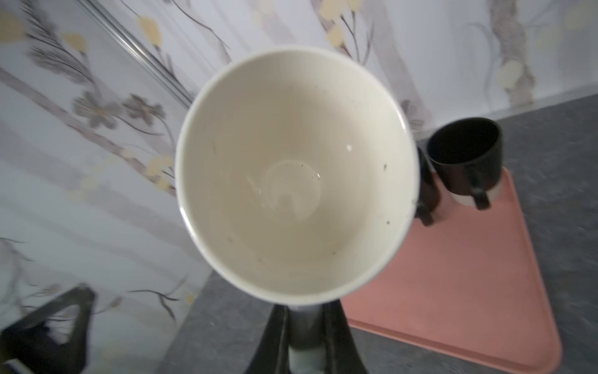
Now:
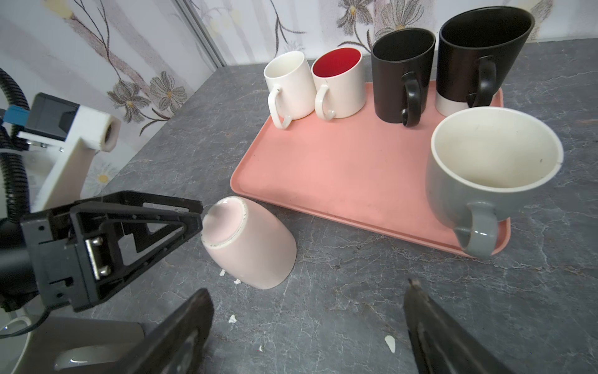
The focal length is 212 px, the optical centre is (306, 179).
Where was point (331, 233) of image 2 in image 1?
[380, 348]
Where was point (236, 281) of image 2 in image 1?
out of view
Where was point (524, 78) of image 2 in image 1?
[531, 150]
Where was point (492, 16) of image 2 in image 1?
[467, 125]
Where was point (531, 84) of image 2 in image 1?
[540, 157]
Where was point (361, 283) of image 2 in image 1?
out of view
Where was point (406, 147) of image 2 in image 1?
[431, 244]
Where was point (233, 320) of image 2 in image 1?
out of view
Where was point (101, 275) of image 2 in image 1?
out of view
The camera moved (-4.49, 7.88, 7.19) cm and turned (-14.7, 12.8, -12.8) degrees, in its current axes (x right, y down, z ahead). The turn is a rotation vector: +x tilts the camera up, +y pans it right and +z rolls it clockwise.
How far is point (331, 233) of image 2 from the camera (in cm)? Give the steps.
In image 1: (380, 348)
Lens distortion: small, but non-square pixels can throw off triangulation
Depth ≈ 27.7 cm
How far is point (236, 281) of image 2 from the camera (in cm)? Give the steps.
In image 1: out of view, so can't triangulate
Depth ≈ 28.0 cm
